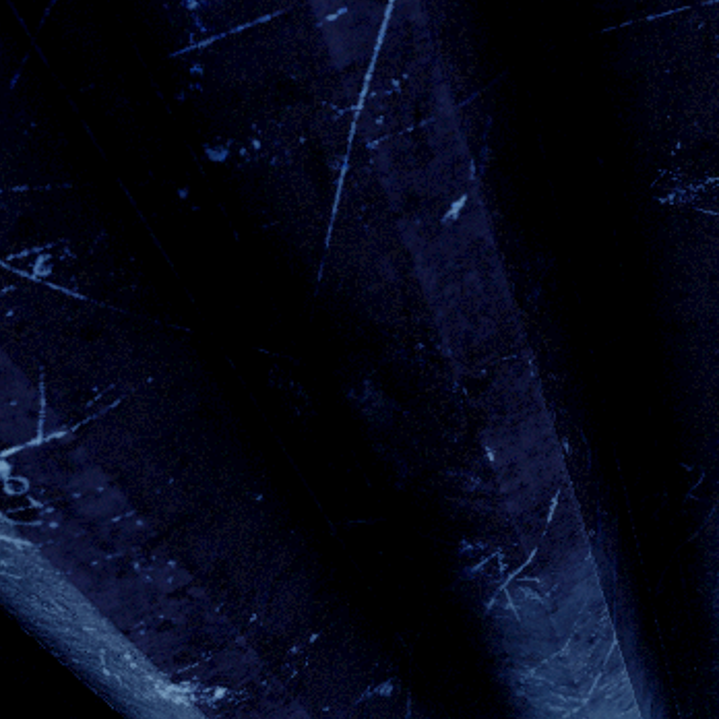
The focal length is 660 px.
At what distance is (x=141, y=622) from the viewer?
33.1 inches

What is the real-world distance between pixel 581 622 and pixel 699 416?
42 centimetres

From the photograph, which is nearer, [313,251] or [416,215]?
[416,215]

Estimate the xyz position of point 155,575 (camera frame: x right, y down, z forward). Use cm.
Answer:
(-23, 26, 82)

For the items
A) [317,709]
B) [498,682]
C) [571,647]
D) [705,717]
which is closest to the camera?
[317,709]

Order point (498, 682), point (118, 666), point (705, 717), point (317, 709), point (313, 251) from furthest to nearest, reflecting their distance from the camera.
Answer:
point (705, 717)
point (498, 682)
point (317, 709)
point (118, 666)
point (313, 251)

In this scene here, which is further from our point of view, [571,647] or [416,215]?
[571,647]

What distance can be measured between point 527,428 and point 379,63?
1.58 ft

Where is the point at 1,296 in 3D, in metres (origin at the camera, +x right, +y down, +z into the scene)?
(-0.33, -0.05, 0.70)

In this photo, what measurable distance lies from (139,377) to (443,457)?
0.40 m

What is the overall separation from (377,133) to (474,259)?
0.18 meters

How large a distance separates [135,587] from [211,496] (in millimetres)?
134

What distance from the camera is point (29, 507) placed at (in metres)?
0.76

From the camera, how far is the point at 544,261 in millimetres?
901

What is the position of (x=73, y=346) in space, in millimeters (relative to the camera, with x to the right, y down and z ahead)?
(-285, -9, 752)

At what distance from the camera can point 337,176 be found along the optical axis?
74cm

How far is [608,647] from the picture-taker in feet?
3.64

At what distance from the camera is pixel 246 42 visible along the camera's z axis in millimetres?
706

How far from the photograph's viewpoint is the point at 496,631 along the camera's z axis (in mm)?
1122

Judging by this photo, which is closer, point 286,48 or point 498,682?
point 286,48

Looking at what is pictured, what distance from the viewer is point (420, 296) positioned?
0.78 m

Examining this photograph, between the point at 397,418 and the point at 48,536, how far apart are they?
43 cm

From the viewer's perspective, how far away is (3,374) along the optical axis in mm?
706
